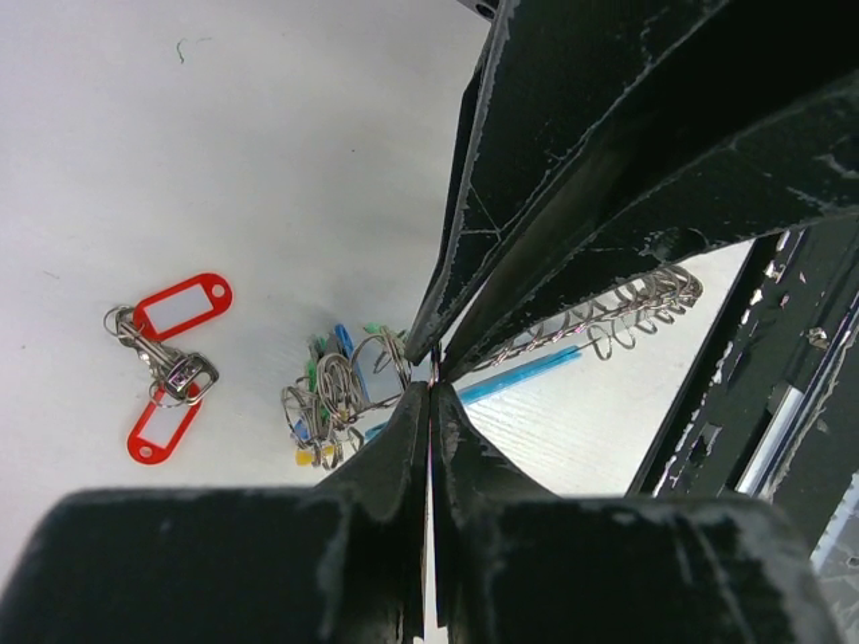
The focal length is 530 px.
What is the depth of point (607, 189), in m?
0.083
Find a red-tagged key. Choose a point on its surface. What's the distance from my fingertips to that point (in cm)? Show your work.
Where the fingertips would meet: pixel (429, 388), depth ≈ 14.9 cm
Red-tagged key: pixel (171, 311), depth ≈ 25.4 cm
Ahead = object depth - fingertip depth = 25.4 - 14.9 = 10.5 cm
Right of the fingertips ≈ -12.8 cm
Down from the fingertips ≈ -2.4 cm
Straight-line distance = √(ahead² + right² + down²) = √(10.5² + (-12.8)² + (-2.4)²) = 16.7 cm
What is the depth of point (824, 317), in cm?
29.7
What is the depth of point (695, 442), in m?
0.301
